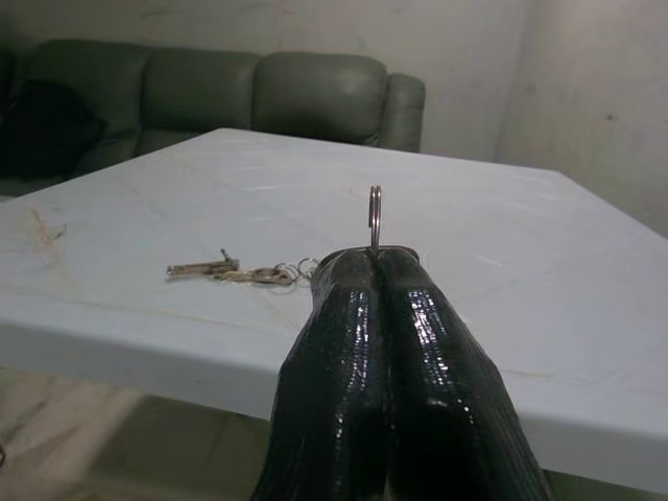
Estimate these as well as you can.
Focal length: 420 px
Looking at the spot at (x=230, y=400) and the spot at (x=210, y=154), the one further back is the spot at (x=210, y=154).
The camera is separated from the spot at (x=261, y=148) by 82.6 cm.
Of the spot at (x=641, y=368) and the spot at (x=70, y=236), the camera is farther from the spot at (x=70, y=236).
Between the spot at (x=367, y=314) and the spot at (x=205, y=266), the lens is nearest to the spot at (x=367, y=314).
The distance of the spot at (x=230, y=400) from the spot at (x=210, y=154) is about 55.8 cm.
